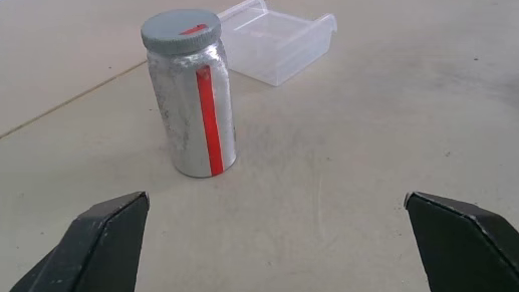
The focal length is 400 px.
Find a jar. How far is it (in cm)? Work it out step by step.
Position in the image: (193, 107)
Opposite edges: (178, 10), (204, 178)
Apparent size = √((204 - 178)² + (178 - 10)²) = 170 px
Real size ≈ 11.6 cm
Depth = focal length · real size / apparent size = 400 · 11.6 / 170 = 27.3 cm
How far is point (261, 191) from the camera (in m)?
0.284
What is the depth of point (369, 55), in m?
0.411
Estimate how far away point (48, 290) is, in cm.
6.1
